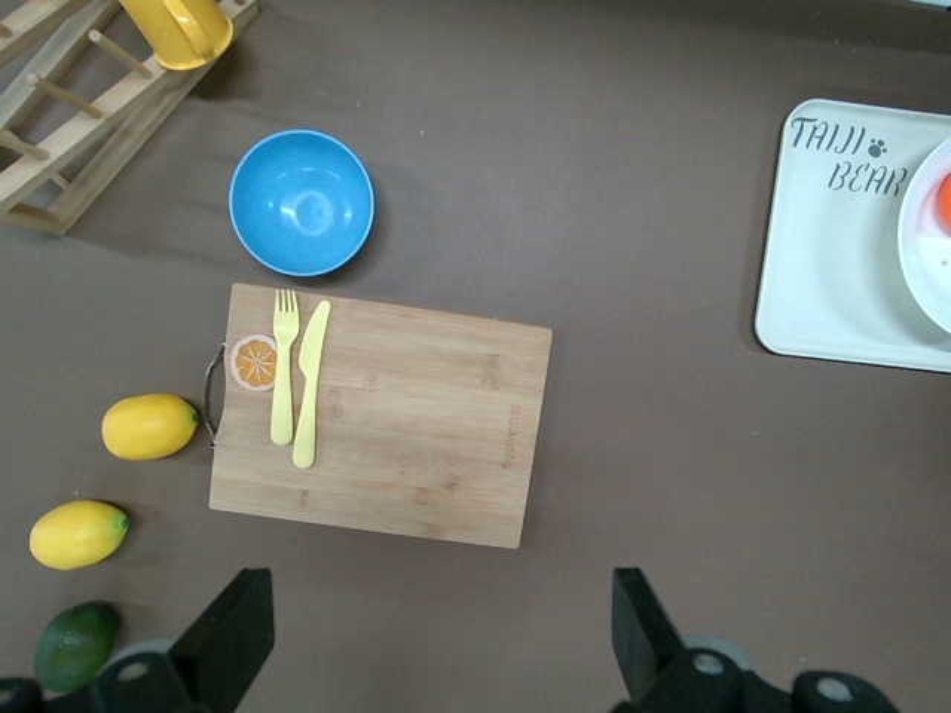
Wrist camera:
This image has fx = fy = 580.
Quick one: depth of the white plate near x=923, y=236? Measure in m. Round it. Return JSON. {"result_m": 0.61}
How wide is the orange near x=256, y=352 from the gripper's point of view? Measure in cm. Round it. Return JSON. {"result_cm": 5}
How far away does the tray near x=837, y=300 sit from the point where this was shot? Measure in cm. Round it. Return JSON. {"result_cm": 61}
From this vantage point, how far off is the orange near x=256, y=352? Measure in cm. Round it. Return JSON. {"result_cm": 58}
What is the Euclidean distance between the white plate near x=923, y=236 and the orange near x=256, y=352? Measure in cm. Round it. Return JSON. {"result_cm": 71}
